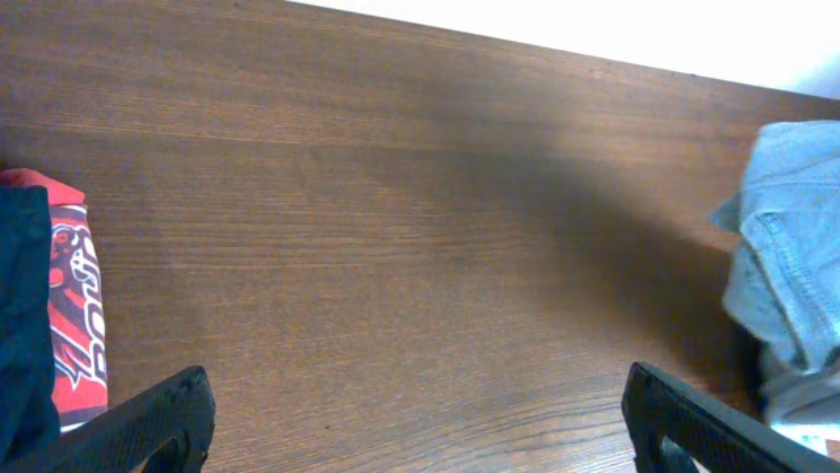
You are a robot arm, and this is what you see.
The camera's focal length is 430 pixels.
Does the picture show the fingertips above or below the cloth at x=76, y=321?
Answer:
below
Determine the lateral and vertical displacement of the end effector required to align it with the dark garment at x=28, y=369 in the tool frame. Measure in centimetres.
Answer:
18.0 to the left / 6.8 down
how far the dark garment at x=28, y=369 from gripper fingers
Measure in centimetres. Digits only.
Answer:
20.7
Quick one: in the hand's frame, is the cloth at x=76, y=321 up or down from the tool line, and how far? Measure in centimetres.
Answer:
7.2 down
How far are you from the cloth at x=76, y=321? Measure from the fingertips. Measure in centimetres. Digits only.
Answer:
23.5
